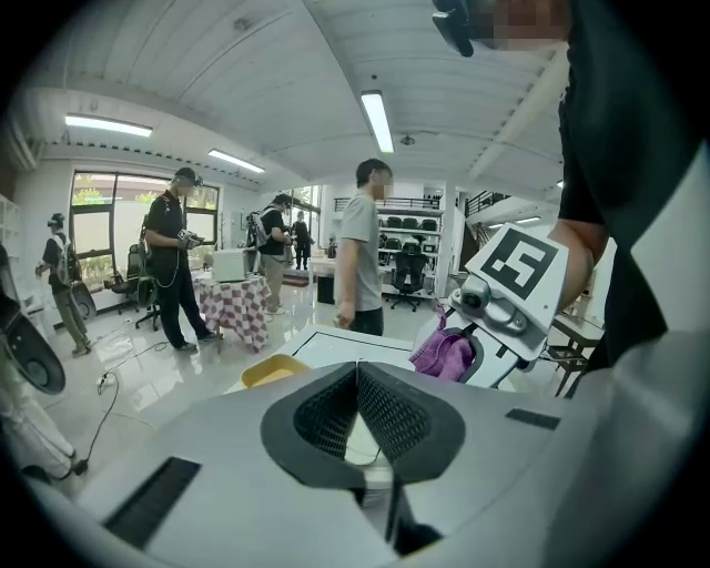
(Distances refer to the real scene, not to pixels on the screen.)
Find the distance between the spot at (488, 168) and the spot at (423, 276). roughly 2.94 m
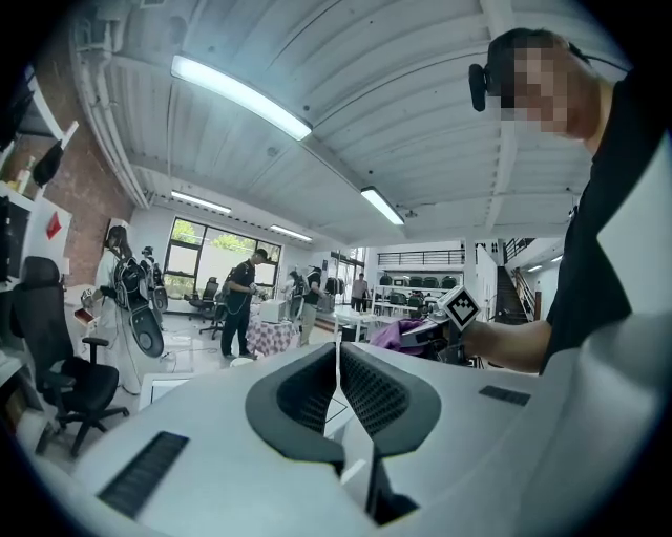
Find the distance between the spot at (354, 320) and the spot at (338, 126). roughly 3.17 m
